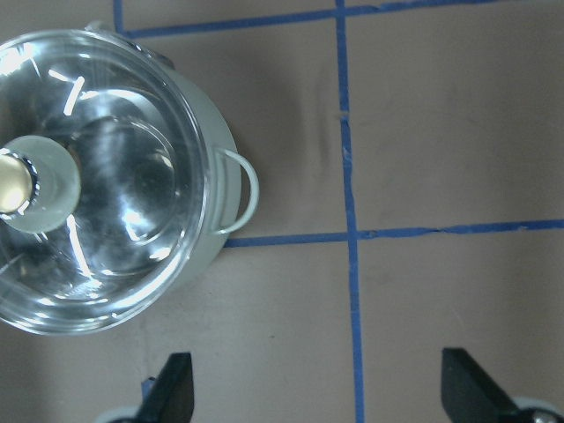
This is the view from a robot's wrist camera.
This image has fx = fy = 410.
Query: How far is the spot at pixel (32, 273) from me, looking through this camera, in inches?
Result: 14.2 inches
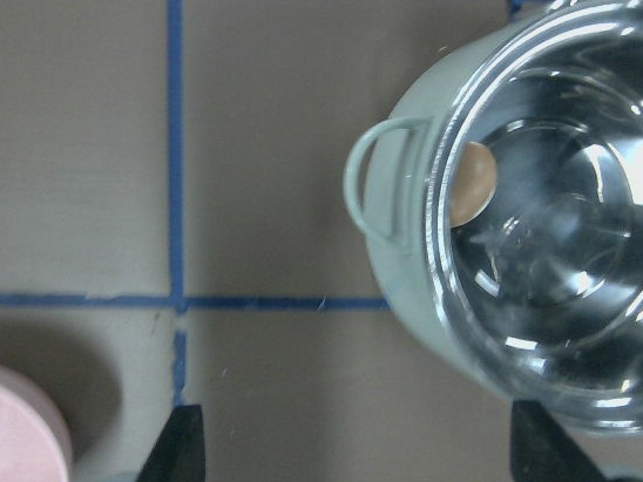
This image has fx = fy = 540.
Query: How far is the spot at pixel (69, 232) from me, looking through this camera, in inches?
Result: 14.5 inches
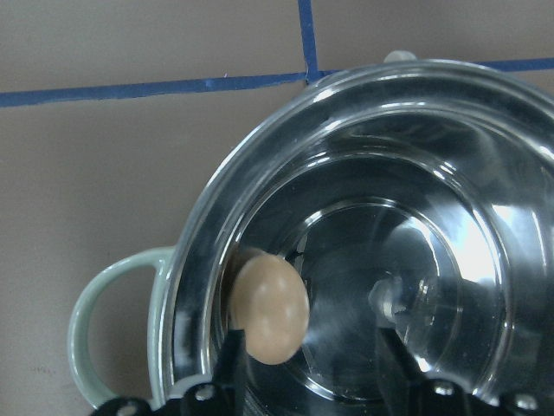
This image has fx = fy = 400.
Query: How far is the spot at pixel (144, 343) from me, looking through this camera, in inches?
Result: 10.8 inches
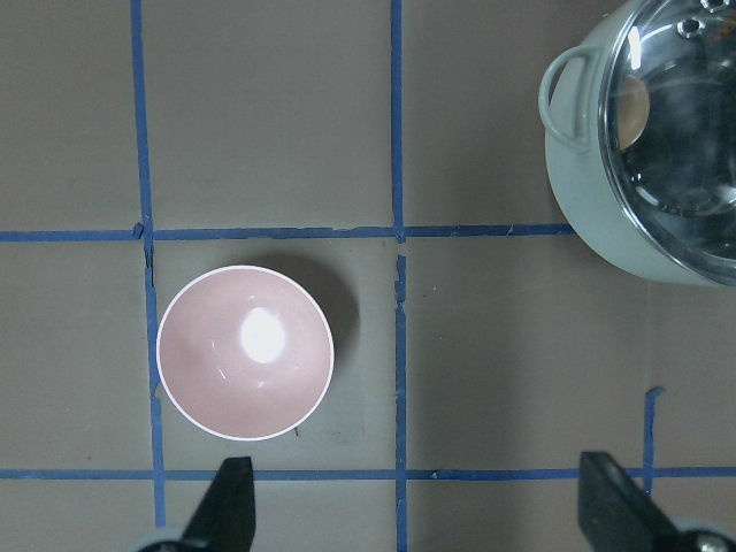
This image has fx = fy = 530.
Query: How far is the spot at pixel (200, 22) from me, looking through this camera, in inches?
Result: 19.1 inches
